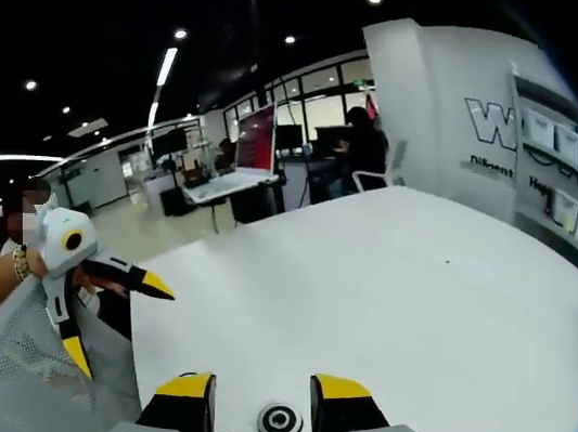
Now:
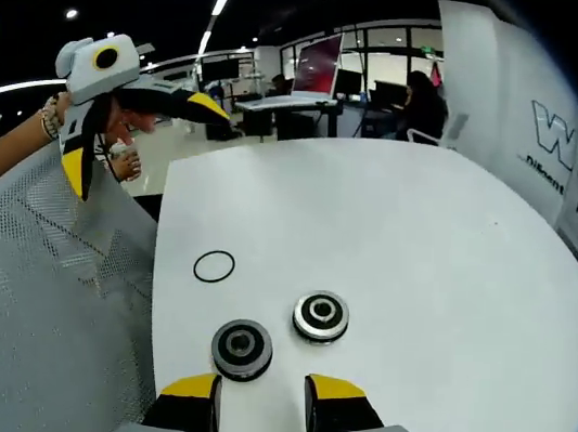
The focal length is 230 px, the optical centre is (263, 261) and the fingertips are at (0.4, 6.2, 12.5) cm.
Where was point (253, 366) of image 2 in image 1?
out of view
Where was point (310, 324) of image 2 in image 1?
out of view
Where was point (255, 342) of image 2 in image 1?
out of view
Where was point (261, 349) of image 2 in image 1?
out of view
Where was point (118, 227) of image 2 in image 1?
[96, 348]
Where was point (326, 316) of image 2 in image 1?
[284, 424]
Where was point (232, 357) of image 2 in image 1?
out of view
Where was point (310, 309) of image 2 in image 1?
[269, 421]
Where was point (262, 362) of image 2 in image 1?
out of view
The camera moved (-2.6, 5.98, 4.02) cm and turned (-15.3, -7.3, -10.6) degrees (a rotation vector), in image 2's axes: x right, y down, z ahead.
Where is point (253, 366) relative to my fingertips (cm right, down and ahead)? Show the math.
Same point in image 1: out of view, so can't triangulate
Depth ≈ 13.5 cm
Right of the camera ≈ -0.6 cm
Down from the camera ≈ 6.7 cm
Offset = (right, down, depth) - fingertips = (-0.6, 6.7, 13.5) - (0.4, 6.2, 12.5) = (-1.0, 0.5, 1.0) cm
Would closing now pinch that exact spot? maybe
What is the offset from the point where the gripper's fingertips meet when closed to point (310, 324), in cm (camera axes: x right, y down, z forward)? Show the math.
Same point in image 1: out of view, so can't triangulate
Depth ≈ 15.5 cm
Right of the camera ≈ 3.3 cm
Down from the camera ≈ 4.4 cm
Offset = (right, down, depth) - fingertips = (3.3, 4.4, 15.5) - (0.4, 6.2, 12.5) = (2.9, -1.8, 3.0) cm
Would closing now pinch that exact spot? no
